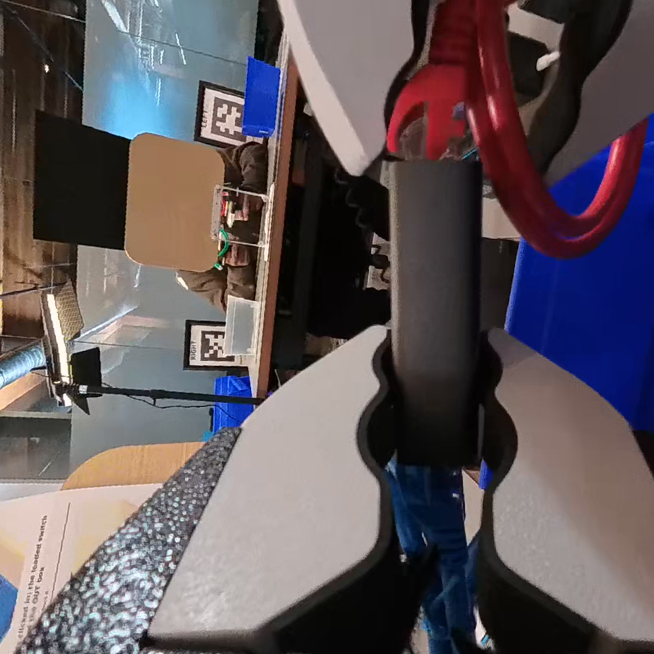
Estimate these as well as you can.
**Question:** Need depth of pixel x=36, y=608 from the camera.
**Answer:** About 42.1 centimeters

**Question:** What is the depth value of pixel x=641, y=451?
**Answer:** About 7.9 centimeters

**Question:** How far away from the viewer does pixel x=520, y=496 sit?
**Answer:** About 7.5 centimeters

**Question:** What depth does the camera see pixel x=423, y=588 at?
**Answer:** About 9.8 centimeters

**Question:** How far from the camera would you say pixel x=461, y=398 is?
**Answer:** About 10.2 centimeters

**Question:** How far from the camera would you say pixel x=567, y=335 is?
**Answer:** About 31.6 centimeters

